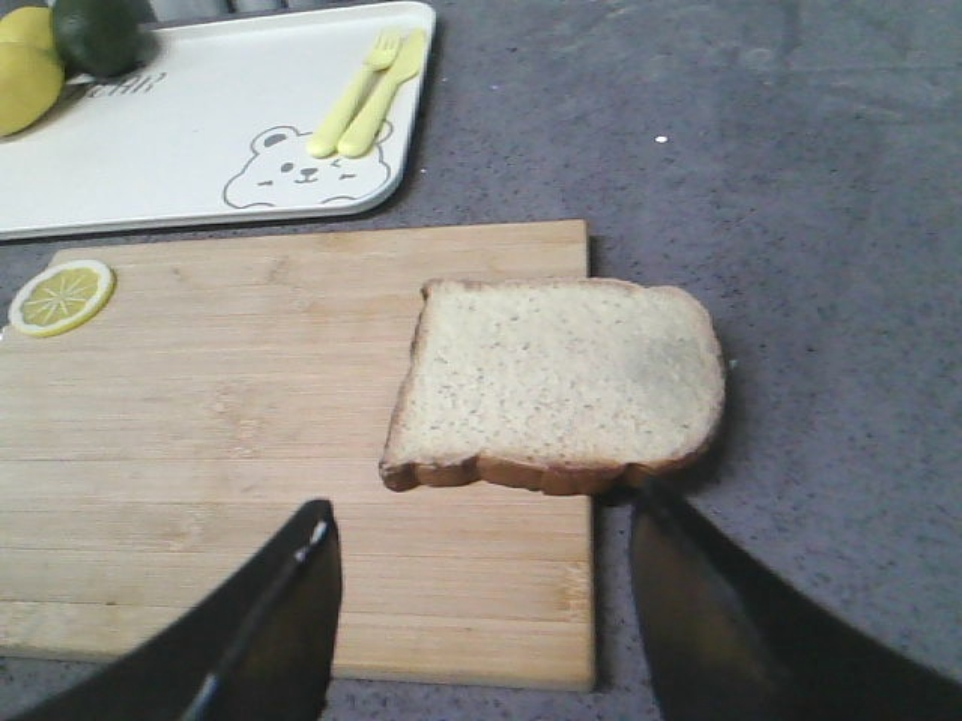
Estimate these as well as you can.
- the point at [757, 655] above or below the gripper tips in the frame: below
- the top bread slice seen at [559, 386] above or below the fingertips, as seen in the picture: above
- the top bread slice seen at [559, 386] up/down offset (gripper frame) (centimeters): 5.7 down
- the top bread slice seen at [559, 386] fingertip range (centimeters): 20.2
